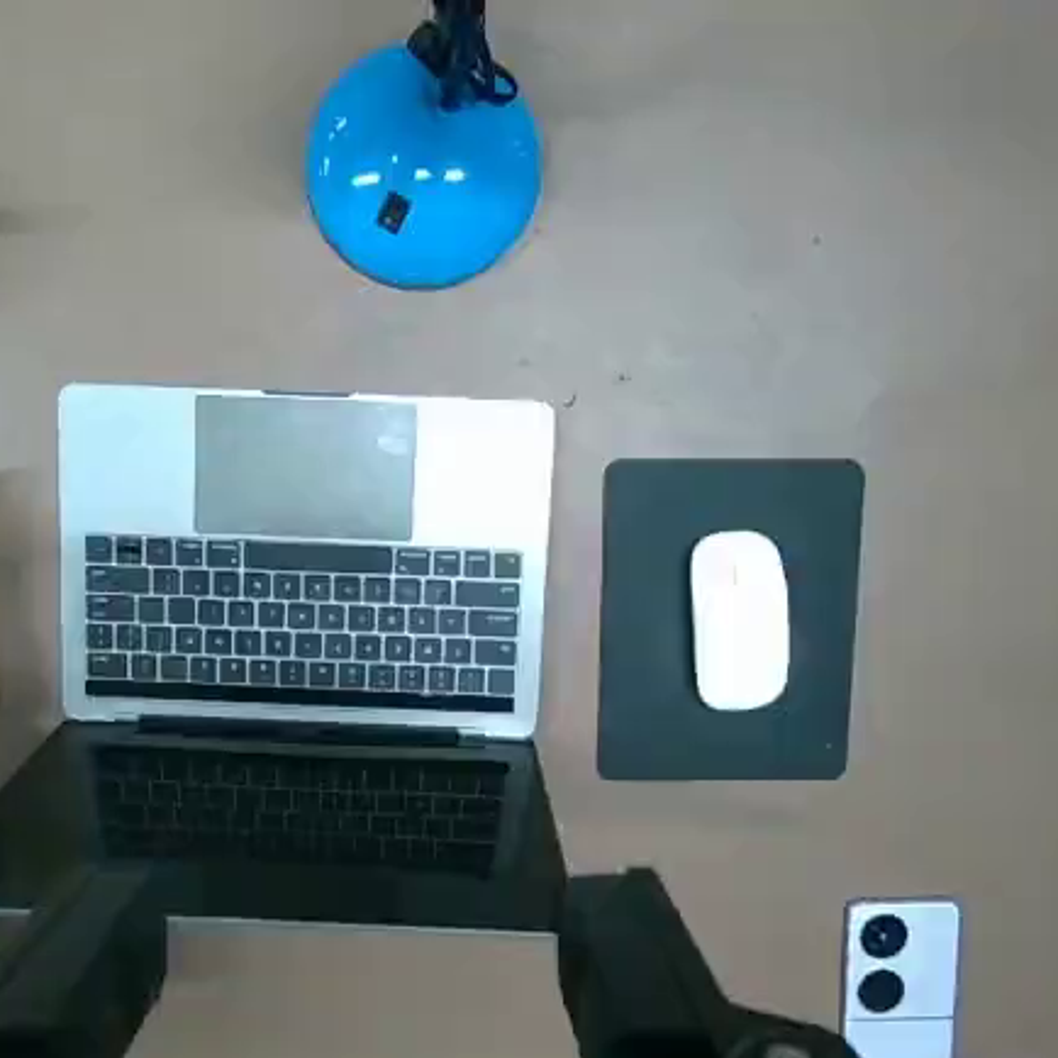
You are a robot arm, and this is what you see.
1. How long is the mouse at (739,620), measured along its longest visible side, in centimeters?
roughly 11 centimeters
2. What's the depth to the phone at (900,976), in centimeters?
roughly 63 centimeters
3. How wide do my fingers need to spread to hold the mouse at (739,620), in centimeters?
roughly 6 centimeters
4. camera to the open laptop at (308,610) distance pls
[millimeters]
roughly 596 millimeters
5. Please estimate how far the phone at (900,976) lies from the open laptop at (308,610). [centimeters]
roughly 47 centimeters
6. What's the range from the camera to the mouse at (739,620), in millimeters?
roughly 577 millimeters
